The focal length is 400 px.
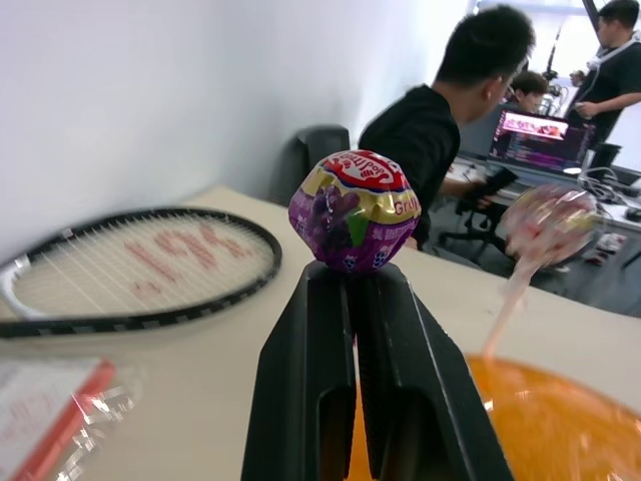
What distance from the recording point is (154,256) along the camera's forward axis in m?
0.520

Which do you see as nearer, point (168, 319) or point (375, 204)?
point (375, 204)

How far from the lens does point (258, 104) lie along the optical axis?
82.9 cm

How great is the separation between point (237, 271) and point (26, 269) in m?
0.239

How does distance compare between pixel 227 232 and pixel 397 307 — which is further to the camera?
pixel 227 232

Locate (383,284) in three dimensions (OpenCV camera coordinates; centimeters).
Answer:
(1.3, 0.9, 8.1)

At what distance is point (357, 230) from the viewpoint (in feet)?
0.259

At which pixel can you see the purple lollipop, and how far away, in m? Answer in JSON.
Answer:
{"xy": [356, 210], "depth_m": 0.079}

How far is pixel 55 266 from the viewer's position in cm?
45.5

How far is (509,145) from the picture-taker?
1506 mm

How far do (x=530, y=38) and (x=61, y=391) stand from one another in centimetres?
103.2

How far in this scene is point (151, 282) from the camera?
1.536 feet

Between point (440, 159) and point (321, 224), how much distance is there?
0.864 meters

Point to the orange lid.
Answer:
[541,426]

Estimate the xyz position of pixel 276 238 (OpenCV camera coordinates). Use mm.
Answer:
(-68, -4, 635)

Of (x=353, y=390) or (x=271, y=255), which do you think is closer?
(x=353, y=390)

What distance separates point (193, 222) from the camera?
2.038ft

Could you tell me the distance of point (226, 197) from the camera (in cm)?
76.6
